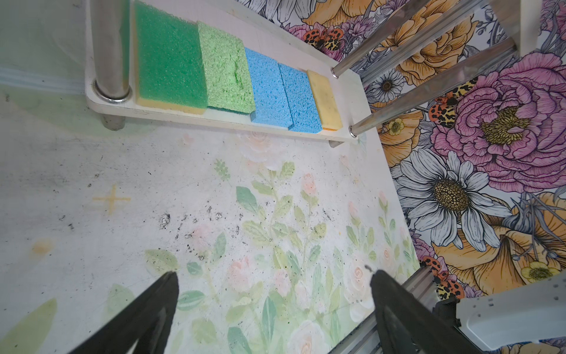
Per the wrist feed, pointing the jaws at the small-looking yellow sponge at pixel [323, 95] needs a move up.
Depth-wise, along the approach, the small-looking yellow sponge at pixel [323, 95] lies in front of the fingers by 36.9 cm.
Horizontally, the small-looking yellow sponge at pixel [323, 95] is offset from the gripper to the right.
